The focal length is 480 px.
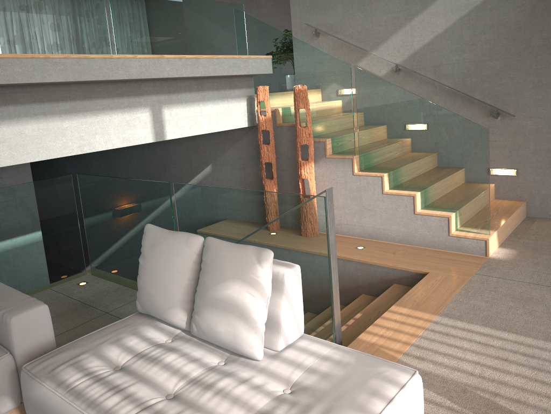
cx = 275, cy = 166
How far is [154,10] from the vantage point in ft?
14.1

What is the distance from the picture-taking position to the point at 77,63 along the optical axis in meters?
3.55

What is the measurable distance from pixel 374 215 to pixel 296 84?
1655 millimetres

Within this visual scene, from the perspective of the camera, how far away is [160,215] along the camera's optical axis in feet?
12.0

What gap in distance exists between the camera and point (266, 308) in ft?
7.16

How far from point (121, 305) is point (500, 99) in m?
4.35

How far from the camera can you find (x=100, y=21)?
3.91m

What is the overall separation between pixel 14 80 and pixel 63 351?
6.13 ft

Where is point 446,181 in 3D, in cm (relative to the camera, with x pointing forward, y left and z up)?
(437, -158, -14)

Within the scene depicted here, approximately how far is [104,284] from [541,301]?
3.52m

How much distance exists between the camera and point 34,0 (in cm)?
349

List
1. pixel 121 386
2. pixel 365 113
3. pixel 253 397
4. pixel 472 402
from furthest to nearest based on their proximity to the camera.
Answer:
1. pixel 365 113
2. pixel 472 402
3. pixel 121 386
4. pixel 253 397

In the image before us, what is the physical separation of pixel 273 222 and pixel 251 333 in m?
0.90

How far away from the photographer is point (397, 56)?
5.84 m

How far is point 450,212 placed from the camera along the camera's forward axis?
4.40 metres

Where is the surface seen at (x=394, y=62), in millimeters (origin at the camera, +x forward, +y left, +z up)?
(5794, -1446, 1268)

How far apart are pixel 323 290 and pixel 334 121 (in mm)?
2562

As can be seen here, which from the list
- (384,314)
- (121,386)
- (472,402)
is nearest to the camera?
(121,386)

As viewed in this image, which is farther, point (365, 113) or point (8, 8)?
point (365, 113)

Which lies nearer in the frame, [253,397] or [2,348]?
[253,397]

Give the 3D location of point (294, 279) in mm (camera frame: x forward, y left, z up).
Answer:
(2284, -89, -539)

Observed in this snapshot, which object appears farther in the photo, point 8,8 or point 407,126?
point 407,126

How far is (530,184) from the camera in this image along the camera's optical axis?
5153 mm
